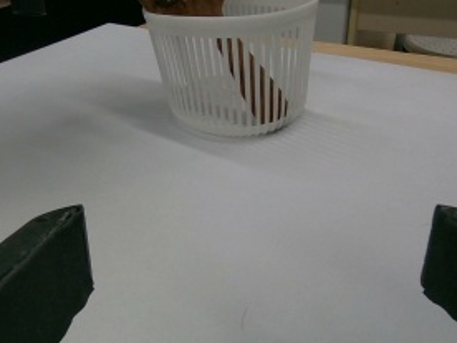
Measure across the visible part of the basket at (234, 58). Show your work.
Real span ≈ 12.0 cm
Opposite edges: (159, 66), (308, 66)
Span in the image = 308 - 159 = 149 px
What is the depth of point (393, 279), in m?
0.18
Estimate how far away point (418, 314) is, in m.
0.17
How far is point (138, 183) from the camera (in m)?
0.27
